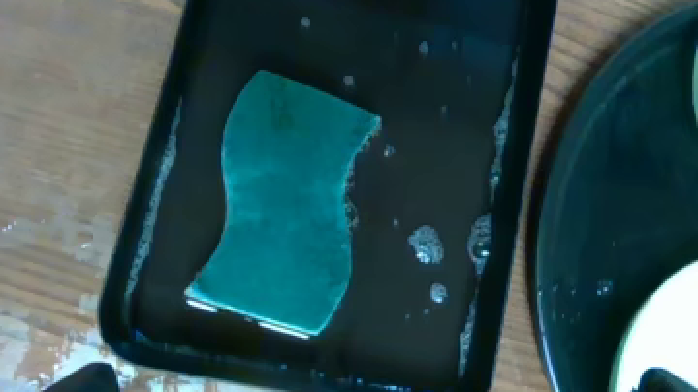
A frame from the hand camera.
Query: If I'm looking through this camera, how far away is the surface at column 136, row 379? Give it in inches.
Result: ~12.4 in.
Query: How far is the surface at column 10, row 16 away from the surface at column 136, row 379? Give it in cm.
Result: ~19.4 cm.
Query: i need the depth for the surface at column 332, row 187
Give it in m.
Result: ~0.320 m.
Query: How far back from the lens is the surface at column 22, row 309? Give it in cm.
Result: ~31.1 cm.
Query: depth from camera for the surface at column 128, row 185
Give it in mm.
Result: ~326 mm.
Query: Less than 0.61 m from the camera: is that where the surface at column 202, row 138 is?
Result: Yes.
